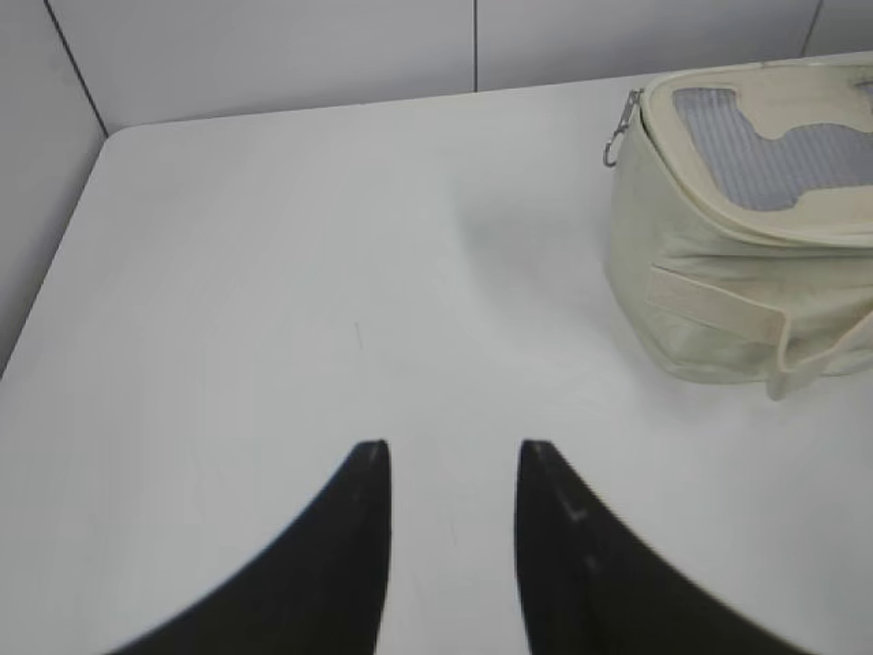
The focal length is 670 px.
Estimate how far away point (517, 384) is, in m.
0.440
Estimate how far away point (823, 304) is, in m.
0.361
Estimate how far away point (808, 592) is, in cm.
33.9
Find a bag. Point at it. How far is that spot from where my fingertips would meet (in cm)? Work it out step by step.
Where the fingertips would meet: at (451, 503), depth ≈ 12.0 cm
Bag: at (735, 285), depth ≈ 36.4 cm
Ahead = object depth − fingertip depth = 36.4 − 12.0 = 24.4 cm
Right of the fingertips ≈ 15.9 cm
Down from the fingertips ≈ -4.6 cm
Total distance = √(ahead² + right² + down²) = √(24.4² + 15.9² + (-4.6)²) = 29.5 cm
